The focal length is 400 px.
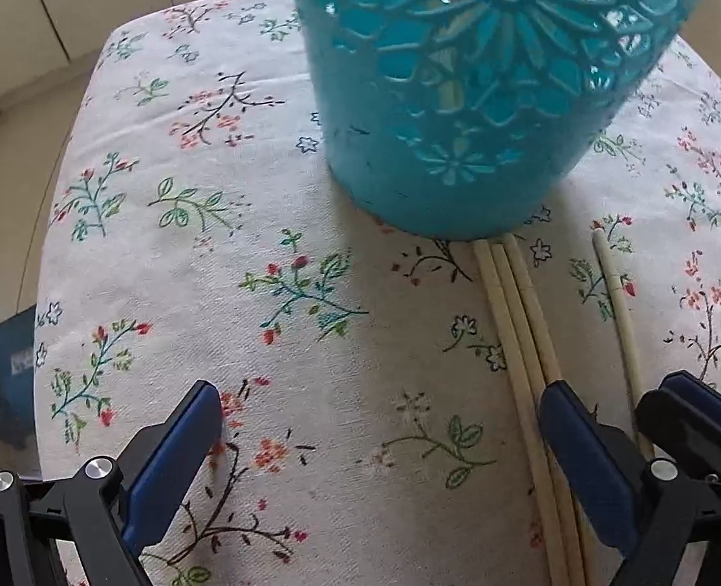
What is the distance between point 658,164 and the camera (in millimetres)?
161

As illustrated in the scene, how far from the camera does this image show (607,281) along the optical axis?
13.5cm

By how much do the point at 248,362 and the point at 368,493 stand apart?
0.055 metres

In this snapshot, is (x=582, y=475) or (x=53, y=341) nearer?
(x=582, y=475)

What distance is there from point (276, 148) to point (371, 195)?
0.173 feet

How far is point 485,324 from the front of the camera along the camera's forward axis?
129mm

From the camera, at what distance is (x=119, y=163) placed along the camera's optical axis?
6.01 inches

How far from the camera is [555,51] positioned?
5.9 centimetres

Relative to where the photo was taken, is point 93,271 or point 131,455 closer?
point 131,455

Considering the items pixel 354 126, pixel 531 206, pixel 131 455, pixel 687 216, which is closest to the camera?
pixel 131 455

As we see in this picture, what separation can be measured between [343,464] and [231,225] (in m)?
0.093

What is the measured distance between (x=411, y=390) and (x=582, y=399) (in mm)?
60

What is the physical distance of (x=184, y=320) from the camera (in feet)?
0.415

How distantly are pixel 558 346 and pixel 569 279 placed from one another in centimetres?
2.8

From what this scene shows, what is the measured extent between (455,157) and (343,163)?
45 mm

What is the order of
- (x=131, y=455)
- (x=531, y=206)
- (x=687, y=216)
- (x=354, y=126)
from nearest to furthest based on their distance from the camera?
(x=131, y=455)
(x=354, y=126)
(x=531, y=206)
(x=687, y=216)

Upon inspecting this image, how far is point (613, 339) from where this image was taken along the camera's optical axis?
12.5 centimetres

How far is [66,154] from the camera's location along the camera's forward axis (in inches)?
6.12

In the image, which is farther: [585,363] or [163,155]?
[163,155]

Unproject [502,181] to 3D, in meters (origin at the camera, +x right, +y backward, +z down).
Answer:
(0.041, -0.105, -0.032)

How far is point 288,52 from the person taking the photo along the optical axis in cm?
18.3

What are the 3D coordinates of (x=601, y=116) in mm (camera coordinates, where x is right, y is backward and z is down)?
(62, -81, -45)

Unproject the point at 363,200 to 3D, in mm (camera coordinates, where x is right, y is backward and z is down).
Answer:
(1, -140, -33)
